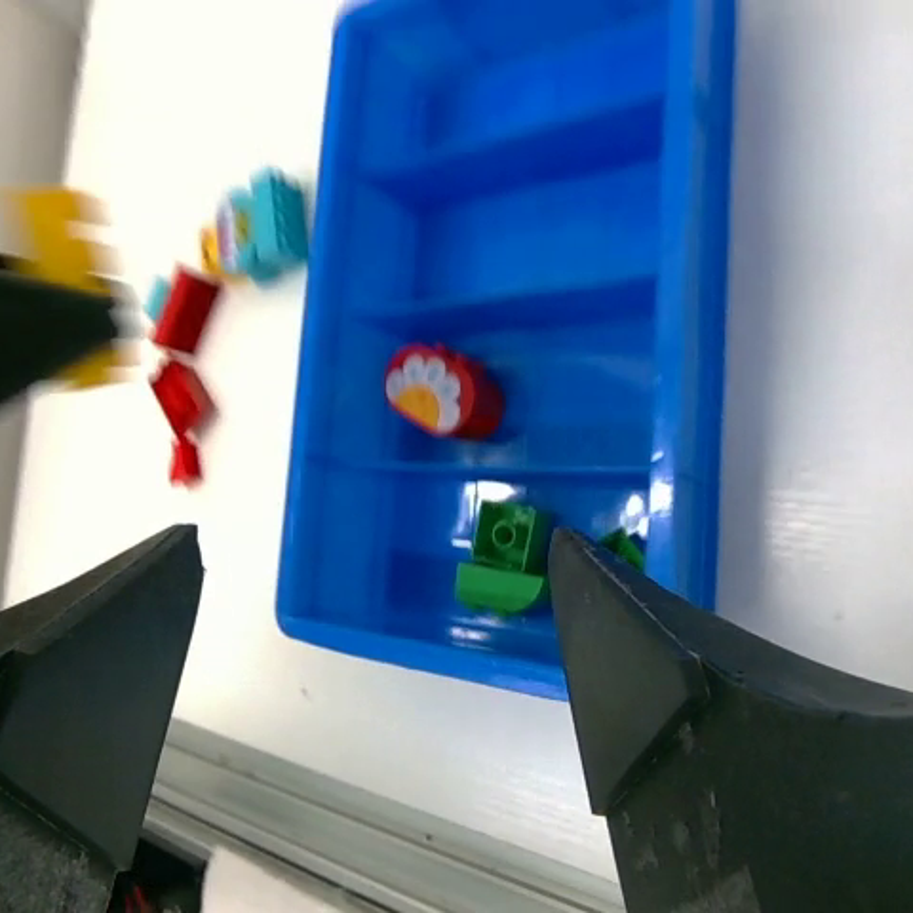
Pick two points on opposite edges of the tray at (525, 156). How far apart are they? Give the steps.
Physical size ≈ 20.5 cm
Edges: (303, 337), (723, 352)
Apparent size = √((723 − 303)² + (352 − 337)²) = 420 px
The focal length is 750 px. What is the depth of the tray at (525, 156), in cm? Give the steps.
Distance from the camera = focal length × physical size ÷ apparent size = 750 × 20.5 ÷ 420 = 36.6 cm
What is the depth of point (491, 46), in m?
0.421
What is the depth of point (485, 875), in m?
0.392
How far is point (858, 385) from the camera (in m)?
0.313
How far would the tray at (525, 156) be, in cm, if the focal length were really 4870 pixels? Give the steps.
Distance from the camera = focal length × physical size ÷ apparent size = 4870 × 20.5 ÷ 420 = 237.7 cm
